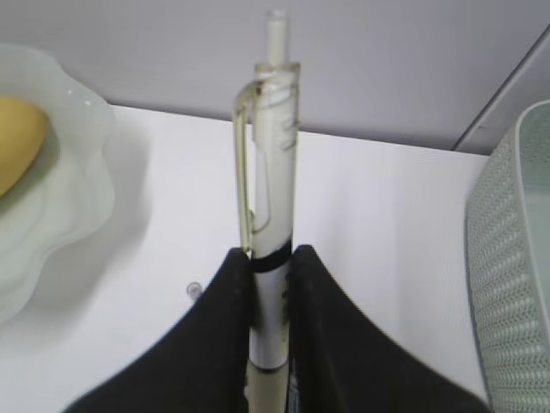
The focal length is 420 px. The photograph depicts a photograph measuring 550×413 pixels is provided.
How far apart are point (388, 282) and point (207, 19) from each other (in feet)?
0.685

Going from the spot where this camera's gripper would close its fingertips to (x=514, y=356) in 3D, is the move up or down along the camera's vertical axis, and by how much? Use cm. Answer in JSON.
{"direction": "down", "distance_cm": 6.0}

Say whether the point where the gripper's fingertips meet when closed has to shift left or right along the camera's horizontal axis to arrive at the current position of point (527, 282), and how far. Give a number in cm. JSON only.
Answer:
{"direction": "right", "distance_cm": 12.5}

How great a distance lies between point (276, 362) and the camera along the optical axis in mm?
124

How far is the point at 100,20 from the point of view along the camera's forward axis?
0.915ft

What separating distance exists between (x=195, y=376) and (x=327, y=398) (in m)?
0.020

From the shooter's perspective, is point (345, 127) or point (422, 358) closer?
point (422, 358)

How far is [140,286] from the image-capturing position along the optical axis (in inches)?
10.69

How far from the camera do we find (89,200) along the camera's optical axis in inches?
11.36

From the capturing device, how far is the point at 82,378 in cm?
24.1

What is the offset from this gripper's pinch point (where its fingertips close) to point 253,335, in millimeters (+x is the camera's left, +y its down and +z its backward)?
(5, 16, 0)

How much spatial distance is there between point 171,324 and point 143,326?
16 mm

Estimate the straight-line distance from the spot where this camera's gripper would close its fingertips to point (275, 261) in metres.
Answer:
0.011

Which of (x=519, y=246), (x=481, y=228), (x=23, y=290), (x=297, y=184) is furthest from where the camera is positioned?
(x=297, y=184)

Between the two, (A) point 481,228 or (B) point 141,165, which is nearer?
(A) point 481,228

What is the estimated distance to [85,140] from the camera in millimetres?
303

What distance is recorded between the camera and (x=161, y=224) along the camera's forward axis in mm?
300

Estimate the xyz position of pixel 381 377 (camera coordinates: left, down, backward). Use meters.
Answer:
(-0.016, 0.028, -0.063)

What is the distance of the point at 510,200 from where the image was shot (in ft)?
0.775

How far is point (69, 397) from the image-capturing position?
0.775 ft

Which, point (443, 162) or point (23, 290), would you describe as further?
point (443, 162)

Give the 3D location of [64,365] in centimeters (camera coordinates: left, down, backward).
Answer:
(12.2, 10.0, -24.4)

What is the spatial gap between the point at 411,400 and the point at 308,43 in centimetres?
25.4

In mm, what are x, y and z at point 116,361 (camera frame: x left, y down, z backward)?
(93, 99, -246)

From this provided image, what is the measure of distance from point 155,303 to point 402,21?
0.752ft

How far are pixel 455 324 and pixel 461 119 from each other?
0.155 metres

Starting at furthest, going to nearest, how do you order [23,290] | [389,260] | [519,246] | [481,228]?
[389,260] > [481,228] > [23,290] > [519,246]
